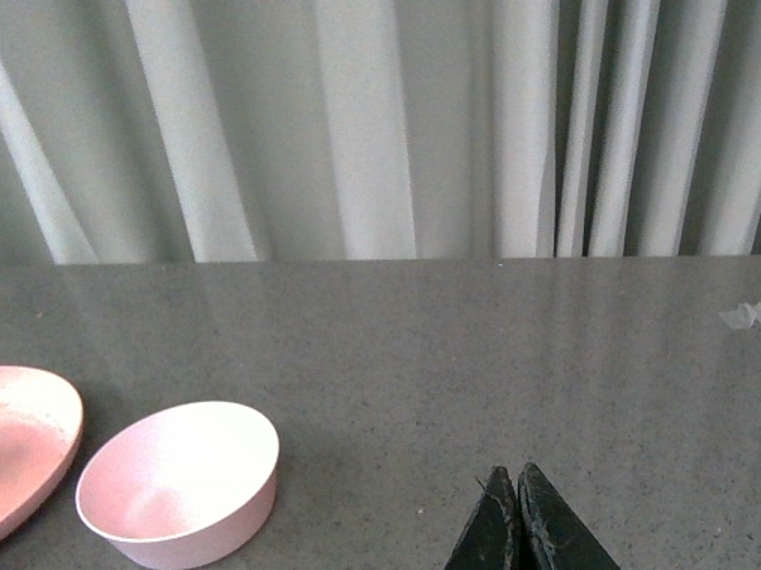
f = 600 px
<question>Does a 60 mm opening suffice to grasp the bowl at (x=177, y=489) across its width?</question>
<answer>nope</answer>
<question>Range to the small white scrap at (x=742, y=318)?</question>
<answer>approximately 617 mm</answer>
